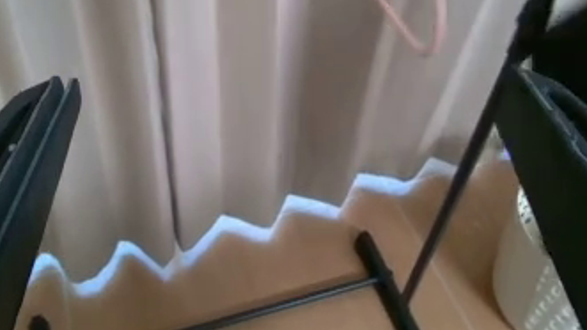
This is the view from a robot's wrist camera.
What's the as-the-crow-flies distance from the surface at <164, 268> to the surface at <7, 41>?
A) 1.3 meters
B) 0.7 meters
B
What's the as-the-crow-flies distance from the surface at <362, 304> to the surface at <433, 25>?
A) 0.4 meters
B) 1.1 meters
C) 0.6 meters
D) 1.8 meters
C
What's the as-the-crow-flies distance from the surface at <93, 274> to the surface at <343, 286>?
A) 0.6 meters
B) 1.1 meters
A
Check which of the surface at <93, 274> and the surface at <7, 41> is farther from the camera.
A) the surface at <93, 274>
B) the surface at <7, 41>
A
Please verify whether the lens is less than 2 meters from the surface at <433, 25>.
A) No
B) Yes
B
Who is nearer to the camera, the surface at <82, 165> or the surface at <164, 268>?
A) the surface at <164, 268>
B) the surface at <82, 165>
B
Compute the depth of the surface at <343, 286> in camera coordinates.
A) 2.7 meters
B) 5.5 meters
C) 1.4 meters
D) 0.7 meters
C
